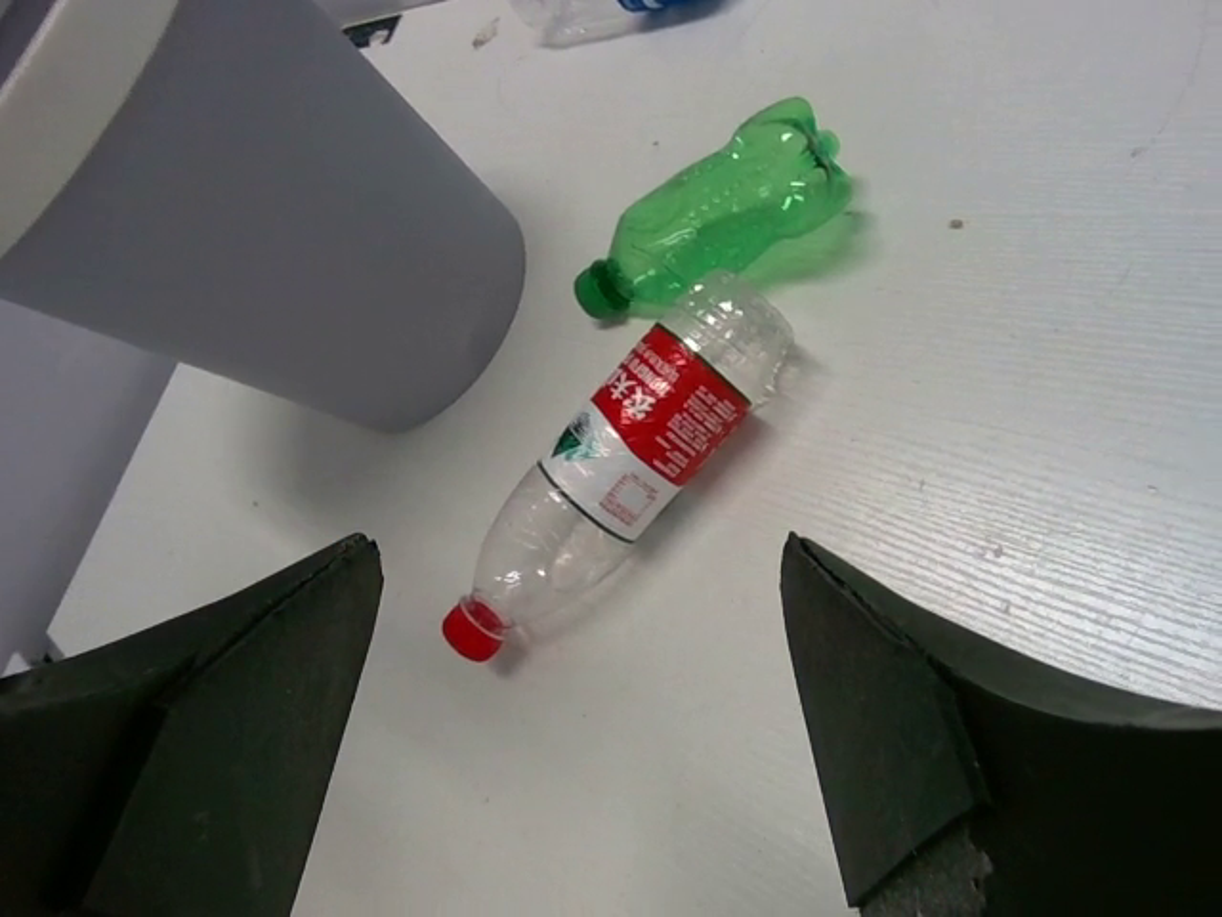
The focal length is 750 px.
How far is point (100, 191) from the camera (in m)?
0.30
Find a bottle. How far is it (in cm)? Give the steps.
Pixel: (707, 363)
Opposite edges: (455, 649), (764, 300)
Size in the image = √((764 − 455)² + (649 − 300)²) = 466 px
Actual size ≈ 22.7 cm
Depth = focal length × actual size / size in the image = 750 × 22.7 / 466 = 36.5 cm
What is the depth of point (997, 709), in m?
0.07
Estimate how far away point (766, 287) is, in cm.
39.9
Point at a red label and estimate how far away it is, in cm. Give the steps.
Pixel: (669, 402)
Opposite edges: (621, 365), (715, 448)
Size in the image = √((715 − 621)² + (448 − 365)²) = 125 px
Actual size ≈ 5.9 cm
Depth = focal length × actual size / size in the image = 750 × 5.9 / 125 = 35.4 cm
